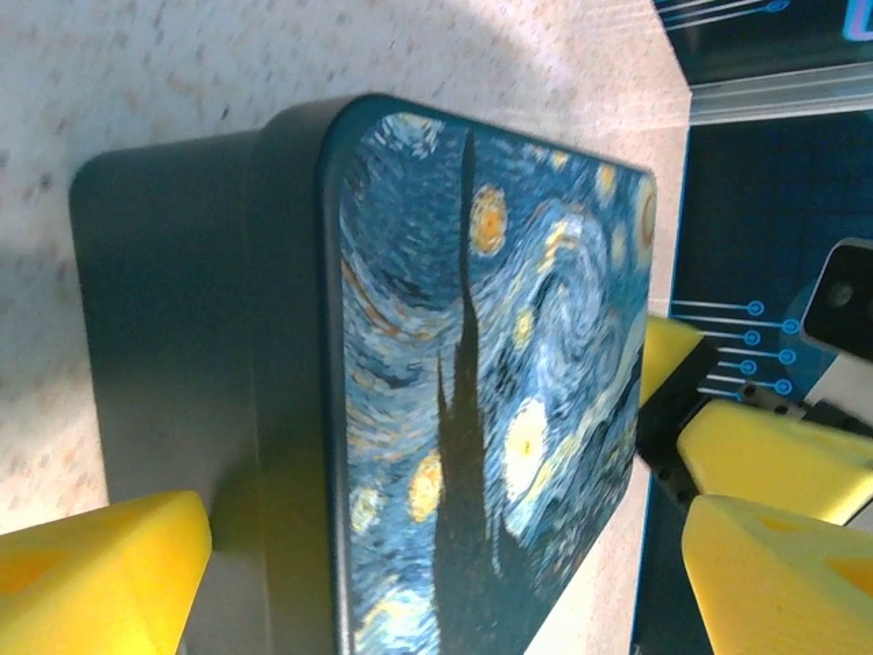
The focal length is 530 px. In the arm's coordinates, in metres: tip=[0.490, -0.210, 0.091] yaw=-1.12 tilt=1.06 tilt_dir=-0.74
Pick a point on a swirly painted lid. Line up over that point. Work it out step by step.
Swirly painted lid: pixel (476, 369)
Spot straight below the gripper: (439, 520)
Offset right in the image: about 0.010 m
Offset up in the image: about 0.026 m
Image right, in the arm's axes = (cos(yaw), sin(yaw)) = (cos(-1.12), sin(-1.12)) = (0.436, -0.900)
Image up, in the arm's axes = (-sin(yaw), cos(yaw)) = (0.900, 0.436)
Move = offset right * image right + offset up * image up = 0.010 * (0.436, -0.900) + 0.026 * (0.900, 0.436) = (0.028, 0.002) m
Goal = tip + move = (0.490, -0.210) + (0.028, 0.002) = (0.518, -0.208) m
Length of the move = sqrt(0.028^2 + 0.002^2) = 0.028 m
Lined up before moving (within 0.02 m)? 0.028 >= 0.02, so no
